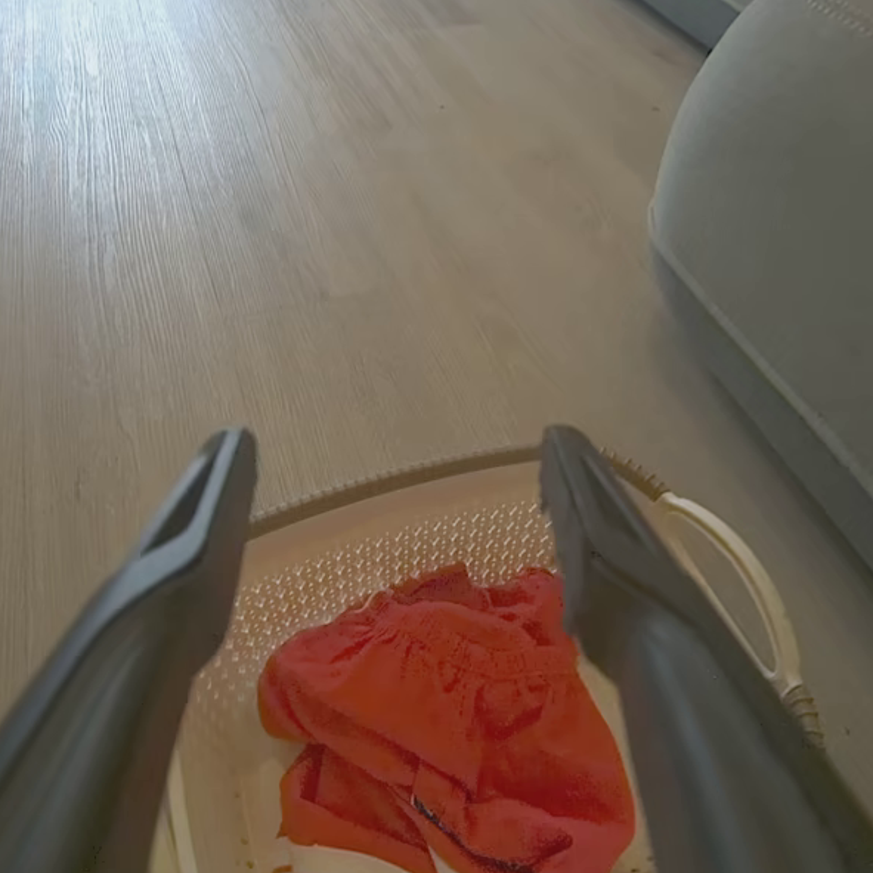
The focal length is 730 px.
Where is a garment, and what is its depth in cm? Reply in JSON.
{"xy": [454, 780], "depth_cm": 36.7}
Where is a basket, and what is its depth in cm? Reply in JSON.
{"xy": [440, 514], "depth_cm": 44.1}
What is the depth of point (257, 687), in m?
0.42
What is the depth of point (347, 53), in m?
1.10
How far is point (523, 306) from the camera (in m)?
0.74
